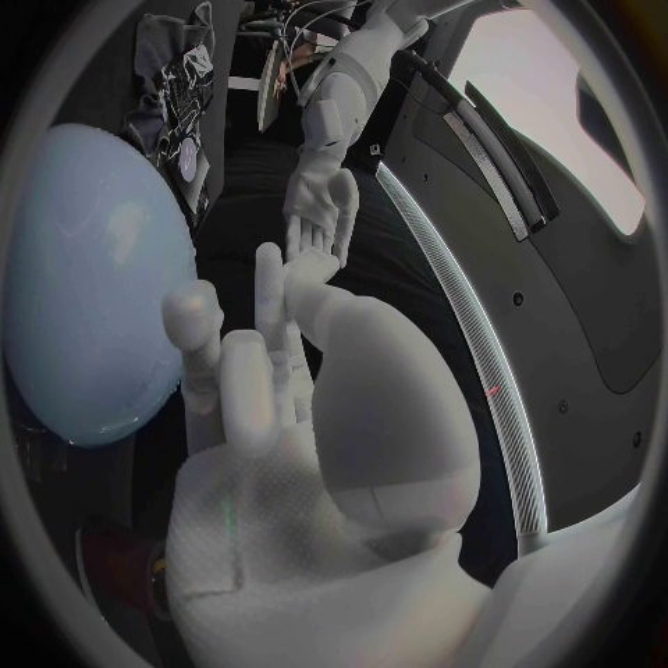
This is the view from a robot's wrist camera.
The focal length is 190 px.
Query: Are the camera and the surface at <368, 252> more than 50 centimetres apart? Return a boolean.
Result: True
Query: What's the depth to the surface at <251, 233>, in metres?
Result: 0.953
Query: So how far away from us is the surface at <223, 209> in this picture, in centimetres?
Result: 97.9
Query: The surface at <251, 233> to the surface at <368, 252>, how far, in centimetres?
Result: 79.8
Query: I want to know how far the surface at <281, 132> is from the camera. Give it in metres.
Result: 1.865
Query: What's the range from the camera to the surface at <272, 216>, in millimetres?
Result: 1089
